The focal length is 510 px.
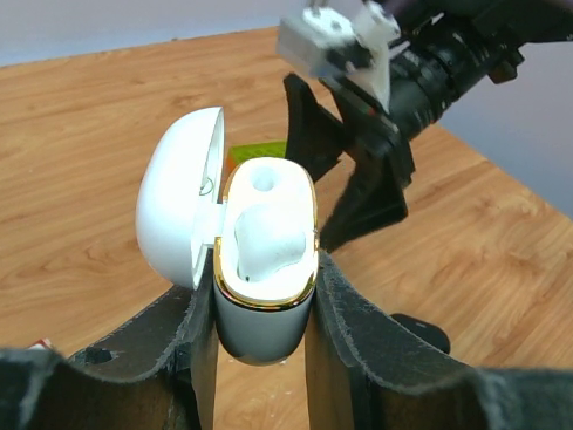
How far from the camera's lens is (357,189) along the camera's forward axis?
35.6 cm

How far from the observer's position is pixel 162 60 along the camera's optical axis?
2.442 feet

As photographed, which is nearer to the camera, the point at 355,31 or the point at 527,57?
the point at 355,31

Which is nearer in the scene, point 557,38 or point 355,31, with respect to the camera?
point 355,31

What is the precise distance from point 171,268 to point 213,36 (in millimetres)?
808

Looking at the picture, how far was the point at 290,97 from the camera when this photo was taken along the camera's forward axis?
1.239 ft

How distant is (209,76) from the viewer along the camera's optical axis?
29.39 inches

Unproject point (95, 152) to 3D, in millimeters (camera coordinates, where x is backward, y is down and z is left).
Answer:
(-566, -71, 218)

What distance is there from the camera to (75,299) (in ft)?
1.419

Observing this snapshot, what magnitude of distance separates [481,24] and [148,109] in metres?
0.440

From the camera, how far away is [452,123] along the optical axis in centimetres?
85.8

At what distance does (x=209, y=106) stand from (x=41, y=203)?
278 millimetres

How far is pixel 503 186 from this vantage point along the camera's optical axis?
740 millimetres

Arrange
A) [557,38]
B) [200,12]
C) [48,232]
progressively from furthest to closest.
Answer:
[200,12]
[48,232]
[557,38]

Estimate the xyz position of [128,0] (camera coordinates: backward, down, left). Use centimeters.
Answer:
(-71.2, -31.0, 22.9)

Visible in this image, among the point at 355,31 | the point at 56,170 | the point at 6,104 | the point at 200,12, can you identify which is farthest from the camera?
the point at 200,12

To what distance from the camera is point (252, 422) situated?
400 mm

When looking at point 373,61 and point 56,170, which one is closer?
point 373,61

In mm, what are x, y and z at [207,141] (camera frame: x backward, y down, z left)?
(-109, -16, 17)

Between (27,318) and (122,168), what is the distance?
0.207 m

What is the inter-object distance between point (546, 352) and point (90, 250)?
47.1 centimetres

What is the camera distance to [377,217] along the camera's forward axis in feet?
1.271

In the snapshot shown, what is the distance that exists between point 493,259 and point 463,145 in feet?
0.794
